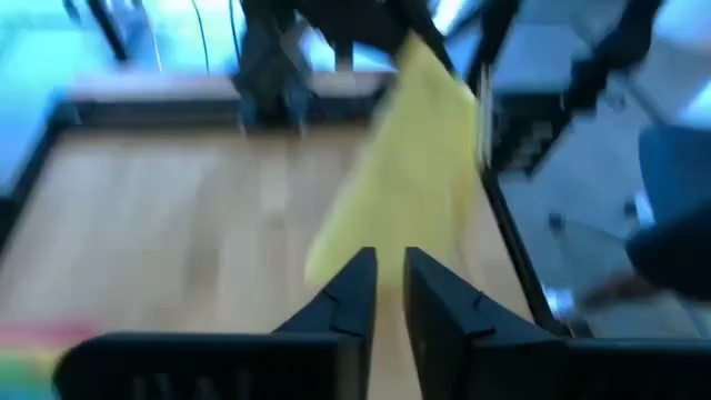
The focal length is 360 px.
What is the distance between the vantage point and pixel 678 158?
1.124 meters

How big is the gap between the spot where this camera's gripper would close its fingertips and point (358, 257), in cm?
1.8

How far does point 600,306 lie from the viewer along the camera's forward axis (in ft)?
3.787

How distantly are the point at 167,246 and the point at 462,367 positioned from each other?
0.542 metres

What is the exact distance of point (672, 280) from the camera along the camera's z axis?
86.7 centimetres

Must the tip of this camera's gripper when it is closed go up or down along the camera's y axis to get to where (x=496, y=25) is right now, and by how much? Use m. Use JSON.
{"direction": "up", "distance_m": 0.286}

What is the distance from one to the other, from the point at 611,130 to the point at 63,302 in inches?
92.50

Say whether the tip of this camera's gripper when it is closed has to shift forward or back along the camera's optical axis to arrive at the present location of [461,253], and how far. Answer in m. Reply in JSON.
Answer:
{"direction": "forward", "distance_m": 0.426}

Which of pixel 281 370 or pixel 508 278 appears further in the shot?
pixel 508 278

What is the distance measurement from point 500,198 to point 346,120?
0.311 metres

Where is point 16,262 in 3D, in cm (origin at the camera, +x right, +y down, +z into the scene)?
(-46.7, 8.0, 48.5)

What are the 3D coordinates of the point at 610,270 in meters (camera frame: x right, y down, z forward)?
(1.024, 0.271, 1.448)

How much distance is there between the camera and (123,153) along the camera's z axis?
1.988ft

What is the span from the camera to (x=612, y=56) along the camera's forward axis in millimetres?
631

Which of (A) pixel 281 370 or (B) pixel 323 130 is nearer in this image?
(A) pixel 281 370

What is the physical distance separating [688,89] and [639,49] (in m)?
2.186

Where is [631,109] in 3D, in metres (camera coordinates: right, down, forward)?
(1.561, -0.540, 2.035)

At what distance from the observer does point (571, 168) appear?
1761 mm

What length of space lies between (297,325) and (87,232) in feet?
1.962

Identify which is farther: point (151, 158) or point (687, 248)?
point (687, 248)

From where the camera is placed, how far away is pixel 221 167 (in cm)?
60.3

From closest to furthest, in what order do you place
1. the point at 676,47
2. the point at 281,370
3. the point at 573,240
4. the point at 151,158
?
the point at 281,370, the point at 151,158, the point at 573,240, the point at 676,47

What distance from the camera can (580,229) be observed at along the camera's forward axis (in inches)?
61.38

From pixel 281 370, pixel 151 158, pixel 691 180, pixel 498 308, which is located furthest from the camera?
pixel 691 180

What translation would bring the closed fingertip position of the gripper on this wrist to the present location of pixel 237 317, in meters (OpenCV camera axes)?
(-0.168, 0.128, 0.356)

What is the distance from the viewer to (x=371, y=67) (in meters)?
0.765

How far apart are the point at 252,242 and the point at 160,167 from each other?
221 millimetres
